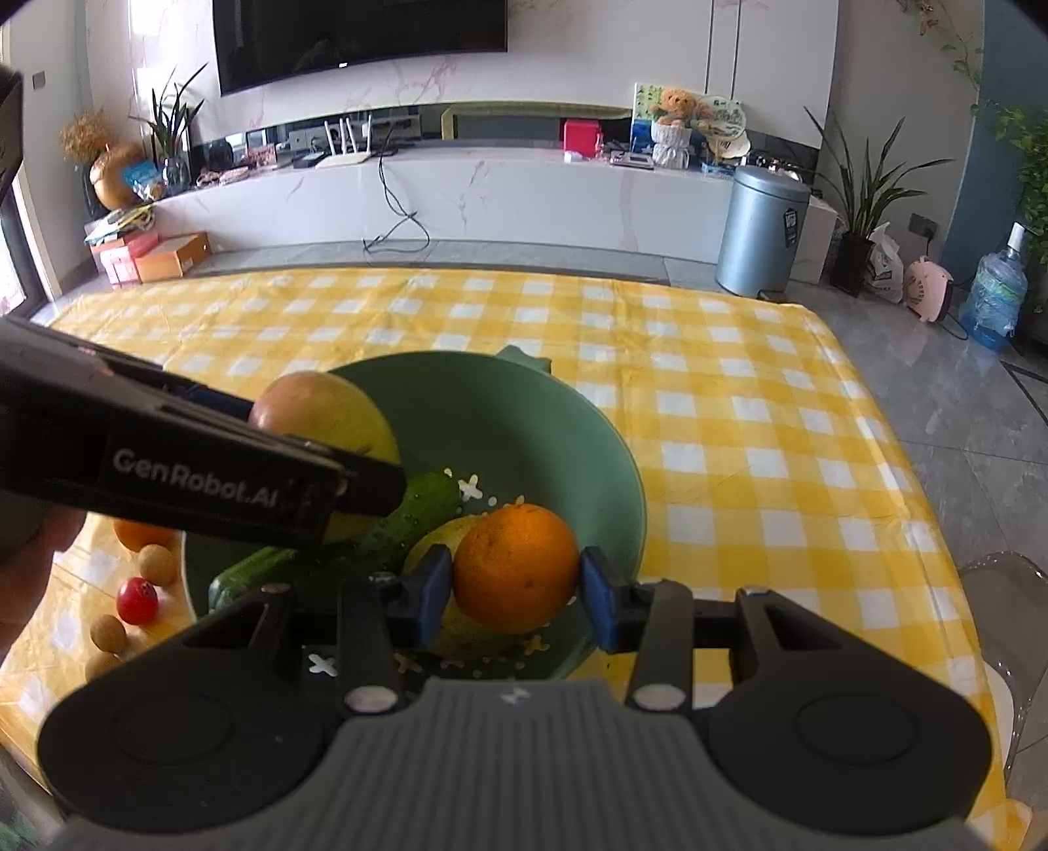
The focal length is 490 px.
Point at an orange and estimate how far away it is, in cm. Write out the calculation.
Pixel: (518, 560)
Edge pixels: (471, 619), (561, 519)
Apparent size = sqrt((561 - 471)^2 + (619 - 519)^2) = 135 px
Real size: about 3.7 cm
Depth = focal length * real size / apparent size = 490 * 3.7 / 135 = 13.4 cm
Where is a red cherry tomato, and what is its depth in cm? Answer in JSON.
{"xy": [136, 598], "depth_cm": 20.6}
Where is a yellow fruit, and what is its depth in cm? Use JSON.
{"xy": [314, 406], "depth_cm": 15.8}
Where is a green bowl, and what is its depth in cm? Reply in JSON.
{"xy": [500, 417], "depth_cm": 26.9}
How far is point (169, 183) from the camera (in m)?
1.618
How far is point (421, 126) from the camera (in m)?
1.613
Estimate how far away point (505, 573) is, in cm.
12.2
